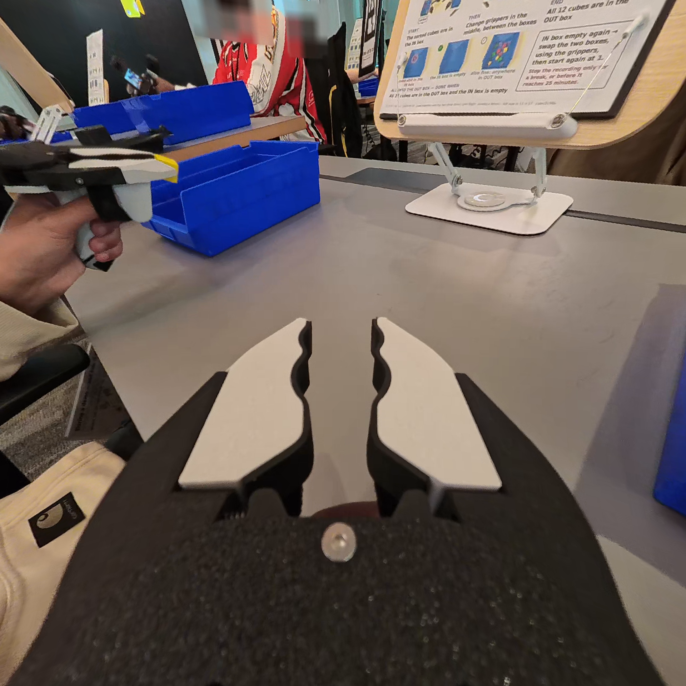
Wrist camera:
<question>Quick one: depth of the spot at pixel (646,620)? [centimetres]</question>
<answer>about 13.1 centimetres</answer>
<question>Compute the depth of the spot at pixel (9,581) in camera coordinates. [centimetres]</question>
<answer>about 21.6 centimetres</answer>
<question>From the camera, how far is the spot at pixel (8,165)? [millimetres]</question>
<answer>about 247 millimetres</answer>
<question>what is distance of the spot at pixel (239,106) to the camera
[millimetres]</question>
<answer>about 839 millimetres</answer>
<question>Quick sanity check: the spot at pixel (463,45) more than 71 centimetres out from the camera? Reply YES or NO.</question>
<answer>NO</answer>
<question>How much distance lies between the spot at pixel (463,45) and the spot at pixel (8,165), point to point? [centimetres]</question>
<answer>about 49.2 centimetres</answer>
